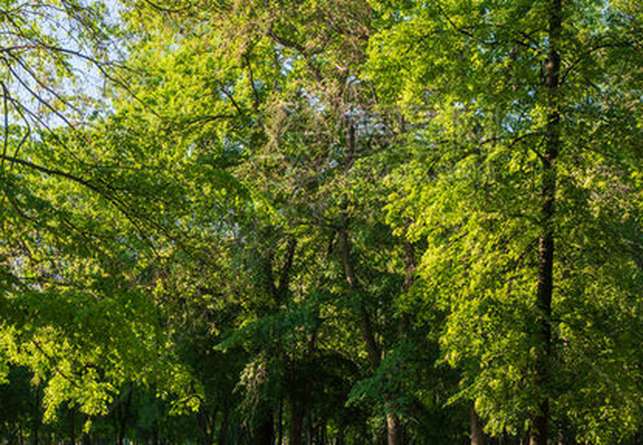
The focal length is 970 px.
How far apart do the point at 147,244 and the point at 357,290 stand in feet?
48.2

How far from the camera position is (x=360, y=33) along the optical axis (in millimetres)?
23780

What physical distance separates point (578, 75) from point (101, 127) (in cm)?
769

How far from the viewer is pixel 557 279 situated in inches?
664

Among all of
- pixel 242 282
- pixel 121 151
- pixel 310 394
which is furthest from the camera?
pixel 310 394

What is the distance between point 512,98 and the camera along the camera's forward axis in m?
15.3

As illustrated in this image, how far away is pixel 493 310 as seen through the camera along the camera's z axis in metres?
15.3

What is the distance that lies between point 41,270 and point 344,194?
36.3 feet

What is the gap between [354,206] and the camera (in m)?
25.3

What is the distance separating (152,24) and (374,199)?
10.3 metres

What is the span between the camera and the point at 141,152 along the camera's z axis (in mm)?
13698

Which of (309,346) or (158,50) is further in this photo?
(309,346)

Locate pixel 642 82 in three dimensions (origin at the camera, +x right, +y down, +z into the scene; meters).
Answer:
(5.33, -2.31, 15.73)

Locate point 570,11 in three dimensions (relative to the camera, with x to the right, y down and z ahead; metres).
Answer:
(4.08, -3.44, 15.44)

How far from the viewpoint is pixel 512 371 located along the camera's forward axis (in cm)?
1518

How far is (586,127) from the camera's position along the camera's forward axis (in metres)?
15.4

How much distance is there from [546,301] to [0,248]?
848 centimetres

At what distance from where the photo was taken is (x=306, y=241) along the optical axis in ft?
104

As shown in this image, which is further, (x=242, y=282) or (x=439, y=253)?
(x=242, y=282)

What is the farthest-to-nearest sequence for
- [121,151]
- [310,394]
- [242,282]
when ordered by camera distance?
[310,394]
[242,282]
[121,151]

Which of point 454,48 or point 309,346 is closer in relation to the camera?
point 454,48

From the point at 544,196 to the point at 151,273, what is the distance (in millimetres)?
8069

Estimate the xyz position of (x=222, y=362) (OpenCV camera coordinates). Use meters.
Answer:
(-3.59, 5.04, 36.13)
